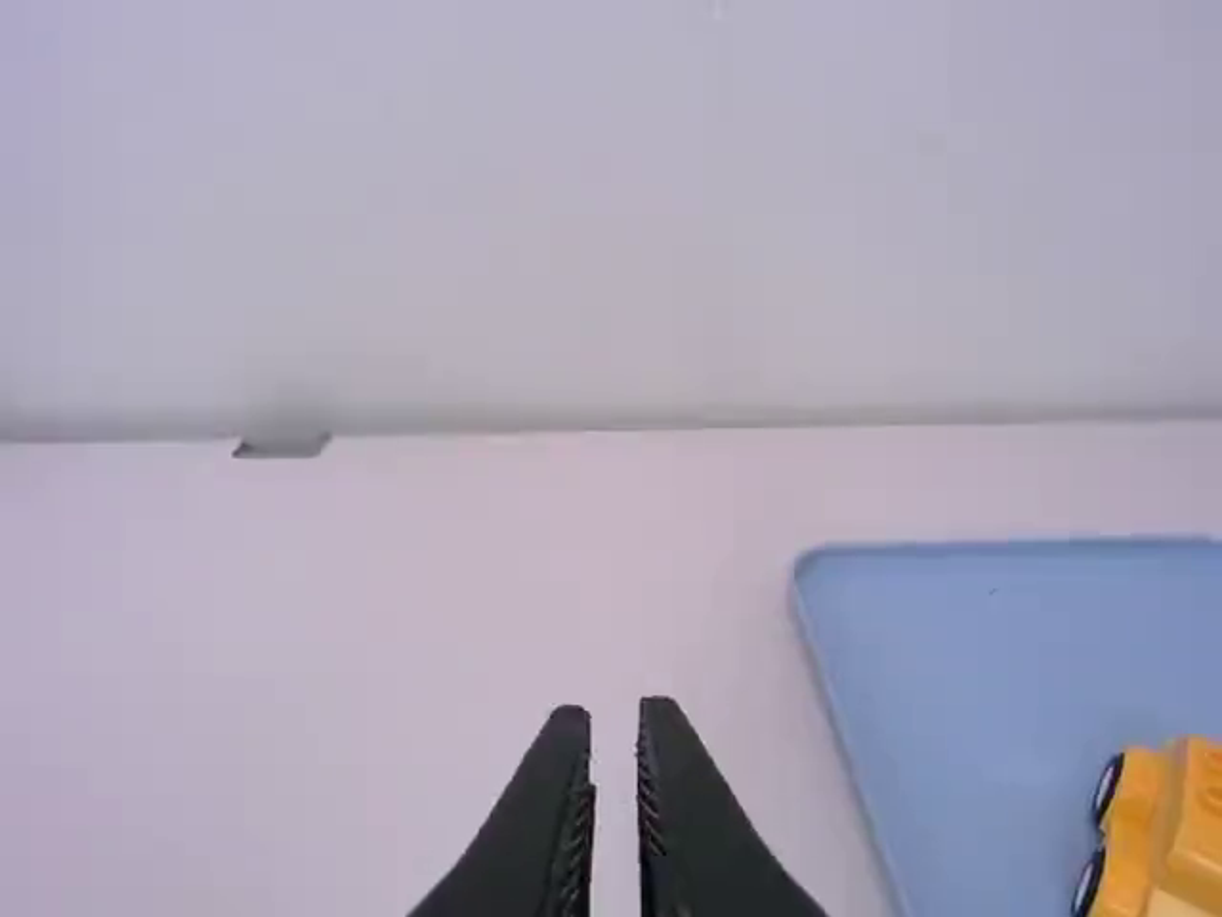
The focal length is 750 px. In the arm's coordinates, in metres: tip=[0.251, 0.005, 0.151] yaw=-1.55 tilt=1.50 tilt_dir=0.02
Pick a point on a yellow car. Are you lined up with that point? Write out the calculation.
Yellow car: pixel (1159, 831)
Where the gripper would land if it went straight down: below the picture
Gap right in the picture ≈ 0.183 m
Gap up in the picture ≈ 0.092 m
Picture right, in the arm's axes = (cos(yaw), sin(yaw)) = (cos(-1.55), sin(-1.55)) = (0.021, -1.000)
Picture up, in the arm's axes = (-sin(yaw), cos(yaw)) = (1.000, 0.021)
Move = gap right × picture right + gap up × picture up = 0.183 × (0.021, -1.000) + 0.092 × (1.000, 0.021) = (0.096, -0.181) m
Target = tip + move = (0.251, 0.005) + (0.096, -0.181) = (0.347, -0.176) m
Length of the move = √(0.096² + (-0.181)²) = 0.205 m
Lined up (within 0.02 m)? 0.205 ≥ 0.02, so no
